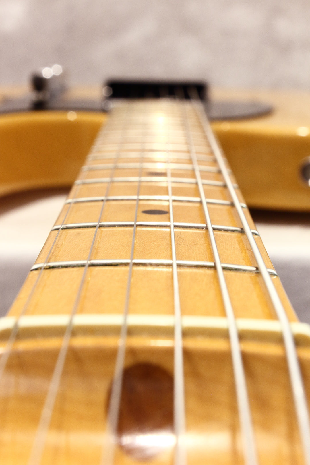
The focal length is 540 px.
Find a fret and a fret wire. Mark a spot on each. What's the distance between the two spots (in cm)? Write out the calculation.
Fret: pixel (150, 223), depth ~ 11.3 cm
Fret wire: pixel (147, 261), depth ~ 9.9 cm
Offset in the image plane ~ 0.7 cm
Depth offset = 11.3 - 9.9 = 1.4 cm
Straight-line distance = sqrt(offset in the image plane**2 + depth offset**2) = sqrt(0.7**2 + 1.4**2) = 1.6 cm
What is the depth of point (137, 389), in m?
0.08
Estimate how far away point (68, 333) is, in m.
0.08
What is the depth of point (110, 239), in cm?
10.7
